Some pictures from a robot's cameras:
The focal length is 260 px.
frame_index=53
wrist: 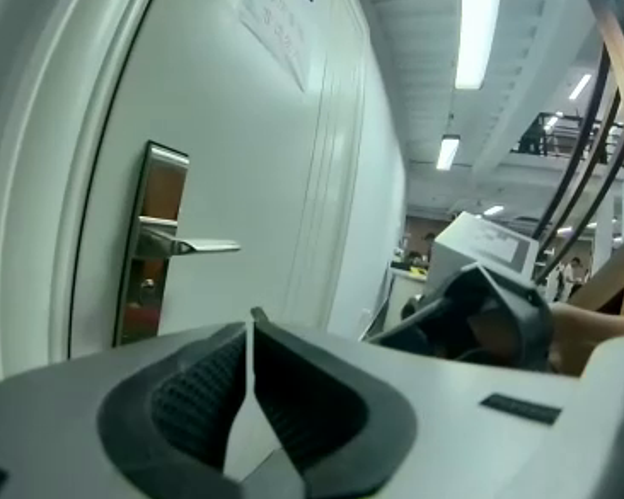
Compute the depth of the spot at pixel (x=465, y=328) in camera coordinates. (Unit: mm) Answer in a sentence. The photo places the spot at pixel (x=465, y=328) at a depth of 146 mm.
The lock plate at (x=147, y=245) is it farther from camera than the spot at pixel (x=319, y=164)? No.
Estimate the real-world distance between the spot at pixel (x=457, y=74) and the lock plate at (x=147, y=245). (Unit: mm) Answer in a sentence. The estimated distance from the lock plate at (x=147, y=245) to the spot at pixel (x=457, y=74) is 1982 mm.
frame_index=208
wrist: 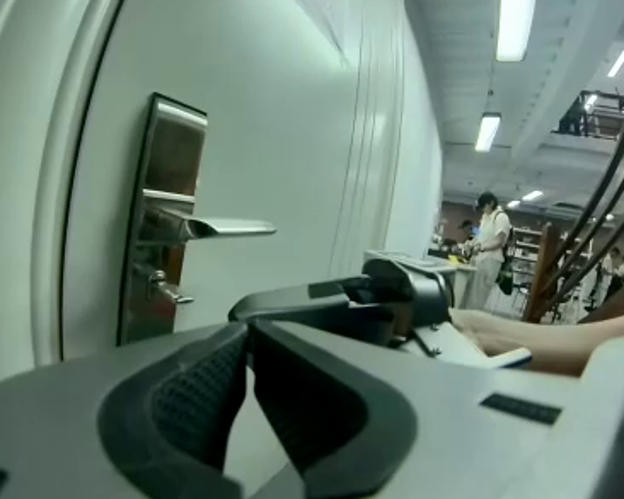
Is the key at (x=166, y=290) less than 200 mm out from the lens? No.
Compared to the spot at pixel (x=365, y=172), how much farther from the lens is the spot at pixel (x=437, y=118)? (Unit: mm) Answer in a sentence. The spot at pixel (x=437, y=118) sits deeper in the scene than the spot at pixel (x=365, y=172), by 1700 mm.
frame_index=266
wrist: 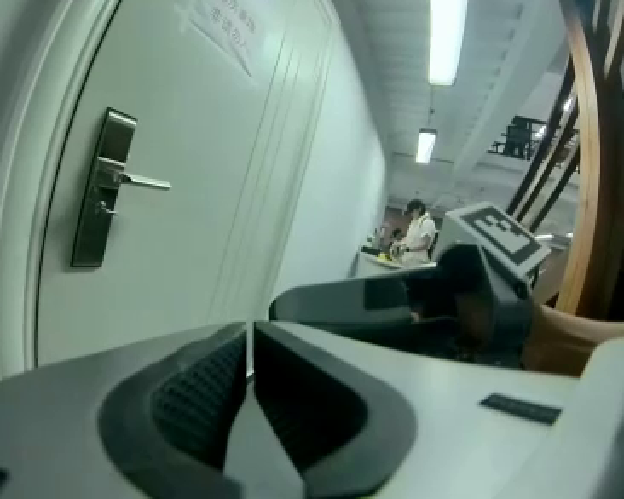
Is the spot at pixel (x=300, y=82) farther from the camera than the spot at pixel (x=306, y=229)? No.
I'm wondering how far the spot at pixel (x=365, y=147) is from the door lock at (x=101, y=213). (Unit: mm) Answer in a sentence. The 3D distance between the door lock at (x=101, y=213) and the spot at pixel (x=365, y=147) comes to 2346 mm.
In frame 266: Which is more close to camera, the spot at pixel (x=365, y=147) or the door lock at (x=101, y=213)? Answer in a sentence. For the spot at pixel (x=365, y=147) versus the door lock at (x=101, y=213), closer to the camera is the door lock at (x=101, y=213).
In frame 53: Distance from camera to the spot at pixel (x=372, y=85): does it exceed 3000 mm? No.
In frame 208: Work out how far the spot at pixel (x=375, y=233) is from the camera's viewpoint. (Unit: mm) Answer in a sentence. From where the picture was taken, the spot at pixel (x=375, y=233) is about 935 mm away.
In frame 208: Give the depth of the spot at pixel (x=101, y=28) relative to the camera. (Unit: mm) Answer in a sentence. The spot at pixel (x=101, y=28) lies at roughly 121 mm from the camera.
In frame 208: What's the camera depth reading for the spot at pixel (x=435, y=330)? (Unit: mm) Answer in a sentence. The spot at pixel (x=435, y=330) lies at roughly 158 mm from the camera.
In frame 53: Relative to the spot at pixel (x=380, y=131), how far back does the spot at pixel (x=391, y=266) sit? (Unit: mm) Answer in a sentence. The offset in depth of the spot at pixel (x=391, y=266) relative to the spot at pixel (x=380, y=131) is 1752 mm.
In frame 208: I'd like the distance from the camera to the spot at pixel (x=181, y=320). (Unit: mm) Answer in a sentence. The estimated depth of the spot at pixel (x=181, y=320) from the camera is 300 mm.
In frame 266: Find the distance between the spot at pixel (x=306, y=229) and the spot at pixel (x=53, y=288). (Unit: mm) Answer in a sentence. A string stretched from the spot at pixel (x=306, y=229) to the spot at pixel (x=53, y=288) would measure 1258 mm.
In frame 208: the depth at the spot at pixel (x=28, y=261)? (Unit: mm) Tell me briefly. The spot at pixel (x=28, y=261) sits 132 mm from the camera.
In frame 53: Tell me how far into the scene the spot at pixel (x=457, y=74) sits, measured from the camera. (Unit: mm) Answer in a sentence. The estimated depth of the spot at pixel (x=457, y=74) from the camera is 1408 mm.
